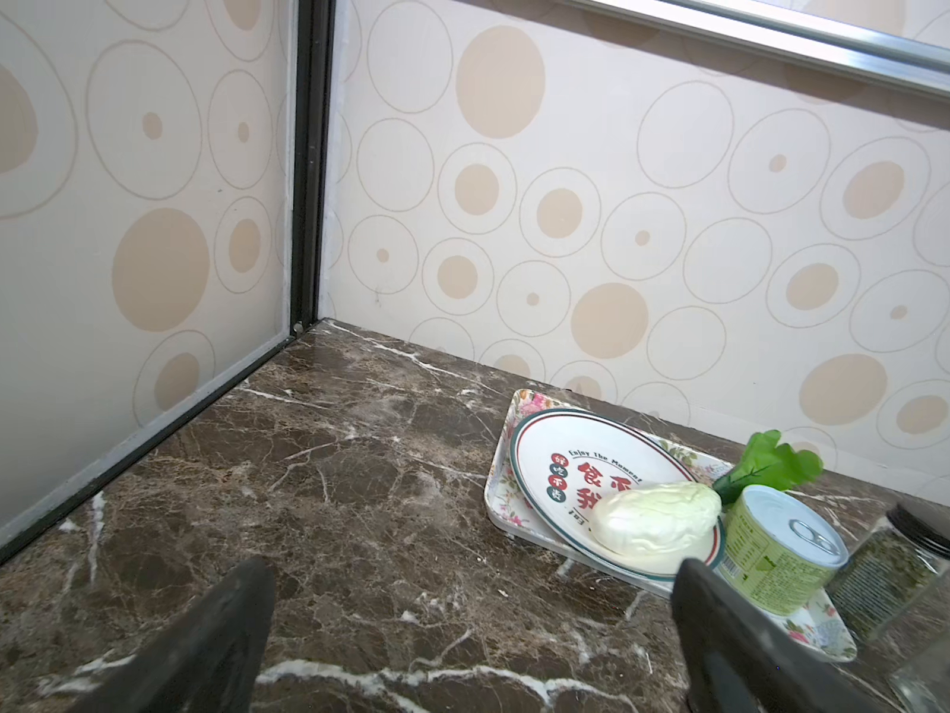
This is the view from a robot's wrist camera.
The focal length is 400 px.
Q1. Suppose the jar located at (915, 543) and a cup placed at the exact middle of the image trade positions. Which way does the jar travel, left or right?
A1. Left.

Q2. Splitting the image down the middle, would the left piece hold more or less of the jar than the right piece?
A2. Less.

